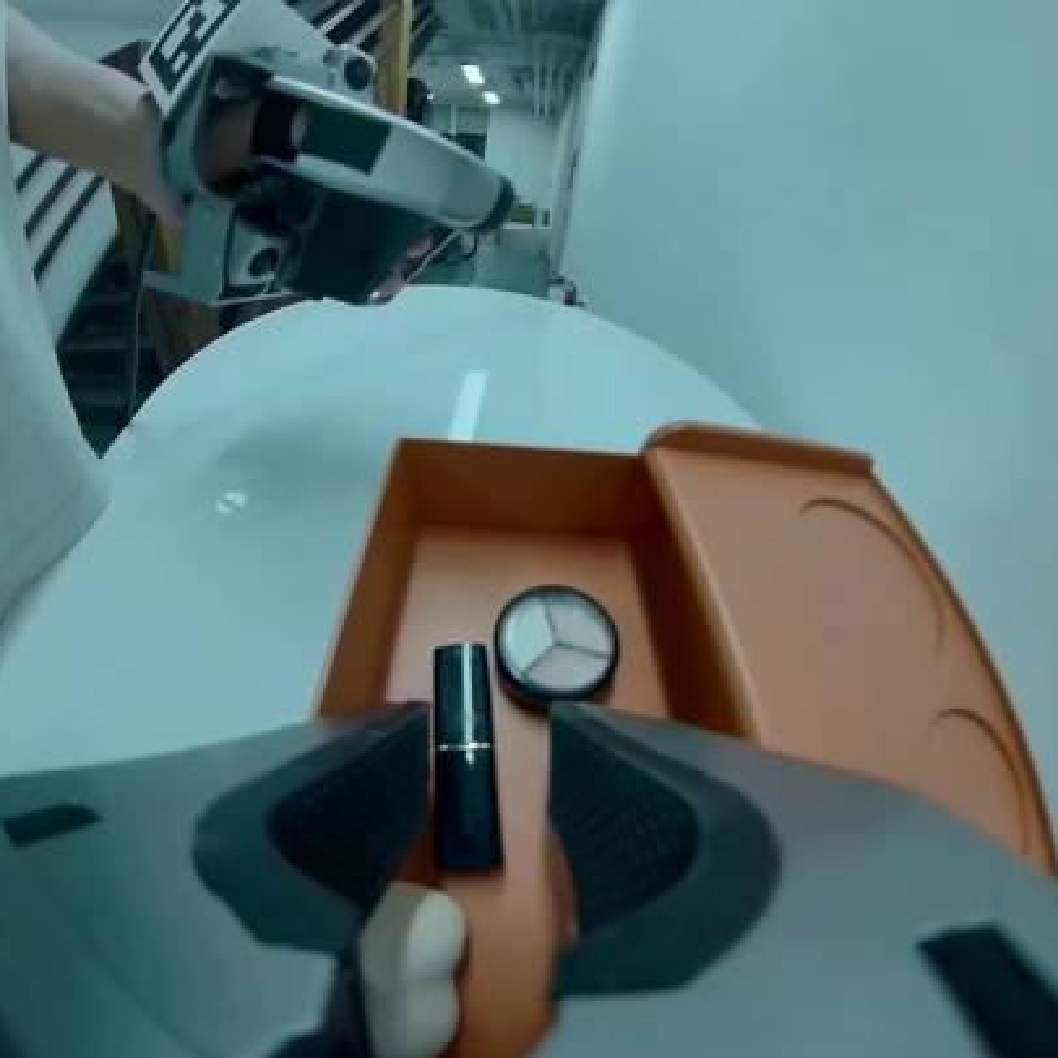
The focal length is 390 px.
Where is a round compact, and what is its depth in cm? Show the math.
Pixel: (558, 644)
Opposite edges: (496, 647), (616, 647)
Apparent span = 616 - 496 = 120 px
True span: about 4.7 cm
Distance = focal length * true span / apparent span = 390 * 4.7 / 120 = 15.3 cm
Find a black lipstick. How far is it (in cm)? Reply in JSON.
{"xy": [465, 777], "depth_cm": 10.7}
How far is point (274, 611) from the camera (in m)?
0.167
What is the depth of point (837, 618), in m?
0.107
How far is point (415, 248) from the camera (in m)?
0.162
